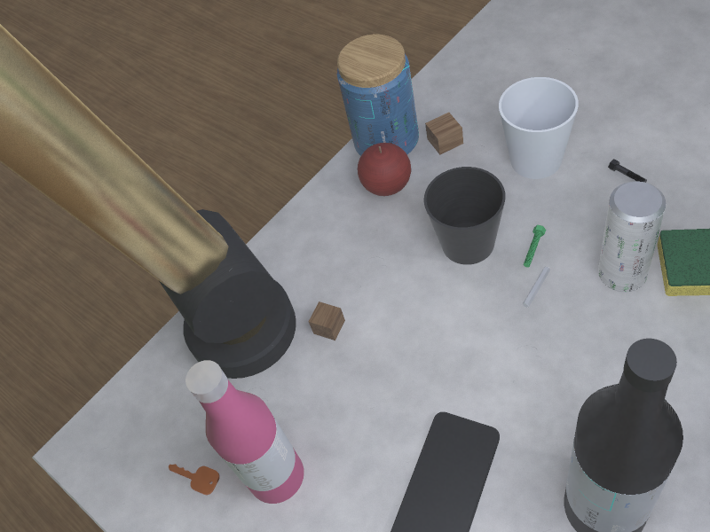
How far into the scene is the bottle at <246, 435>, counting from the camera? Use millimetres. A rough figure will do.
664
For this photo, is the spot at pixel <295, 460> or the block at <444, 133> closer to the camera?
spot at pixel <295, 460>
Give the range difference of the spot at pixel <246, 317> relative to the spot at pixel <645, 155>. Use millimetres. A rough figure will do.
-152
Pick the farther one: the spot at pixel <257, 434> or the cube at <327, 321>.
cube at <327, 321>
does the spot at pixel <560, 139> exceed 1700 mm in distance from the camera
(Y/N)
N.
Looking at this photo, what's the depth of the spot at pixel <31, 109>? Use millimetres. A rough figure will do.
536
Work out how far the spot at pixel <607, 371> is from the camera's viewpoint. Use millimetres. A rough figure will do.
805
